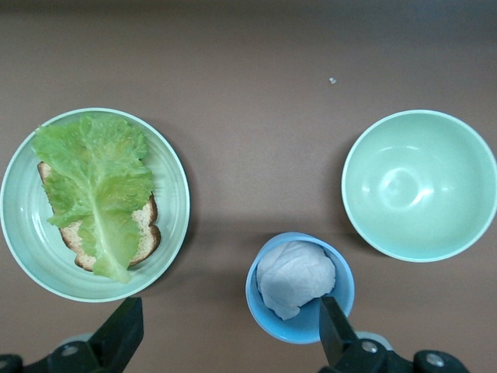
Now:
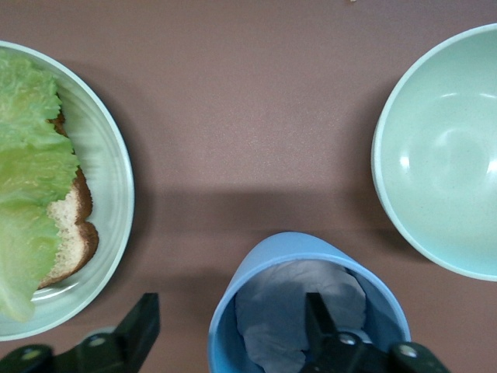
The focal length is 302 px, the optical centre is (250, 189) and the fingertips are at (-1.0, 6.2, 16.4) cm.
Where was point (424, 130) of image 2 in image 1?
[378, 168]
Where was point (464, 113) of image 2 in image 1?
[405, 159]
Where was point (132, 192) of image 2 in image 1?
[188, 205]
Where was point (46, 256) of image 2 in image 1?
[132, 245]
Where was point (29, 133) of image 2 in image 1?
[128, 167]
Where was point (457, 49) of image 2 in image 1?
[397, 120]
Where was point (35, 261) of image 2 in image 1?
[126, 248]
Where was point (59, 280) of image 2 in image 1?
[135, 264]
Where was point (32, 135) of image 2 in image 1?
[130, 168]
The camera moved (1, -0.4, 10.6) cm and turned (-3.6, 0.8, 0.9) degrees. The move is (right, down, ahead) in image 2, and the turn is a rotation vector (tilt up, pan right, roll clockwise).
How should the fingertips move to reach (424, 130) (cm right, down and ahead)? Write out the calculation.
Same point in image 1: (378, 168)
Lens distortion: small
Corrected for the turn = (378, 168) rotated by (3.6, -0.8, -0.9) degrees = (373, 147)
Parallax in x = 373 − 424 = -51 px
Pixels from centre = 373 − 250 = 123 px
Depth = (focal length × move right − pixels from centre × move ahead) / parallax = (302 × 1 − 123 × 10.6) / (-51) = (302 − 1303.8) / (-51) = -1001.8 / (-51) = 19.6 cm
Right of the camera = (x − centre x) × depth / focal length = (424 − 250) × 19.6 / 302 = 11.3 cm
Down from the camera = (y − centre y) × depth / focal length = (130 − 189) × 19.6 / 302 = -3.8 cm
From the fingertips = (right, down, depth) − fingertips = (11.3, -3.8, 19.6) − (-1.0, 6.2, 16.4) = (12.3, -10.0, 3.2) cm
Between the fingers? no
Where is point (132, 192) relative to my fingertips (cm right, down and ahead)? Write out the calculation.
Same point in image 1: (188, 205)
Lens distortion: small
Corrected for the turn = (188, 205) rotated by (3.6, -0.8, -0.9) degrees = (184, 187)
Parallax in x = 184 − 132 = 52 px
Pixels from centre = 184 − 250 = -66 px
Depth = (focal length × move right − pixels from centre × move ahead) / parallax = (302 × 1 − (-66) × 10.6) / 52 = (302 − (-699.6)) / 52 = 1001.6 / 52 = 19.3 cm
Right of the camera = (x − centre x) × depth / focal length = (132 − 250) × 19.3 / 302 = -7.5 cm
Down from the camera = (y − centre y) × depth / focal length = (192 − 189) × 19.3 / 302 = 0.2 cm
From the fingertips = (right, down, depth) − fingertips = (-7.5, 0.2, 19.3) − (-1.0, 6.2, 16.4) = (-6.5, -6.0, 2.9) cm
Between the fingers? no
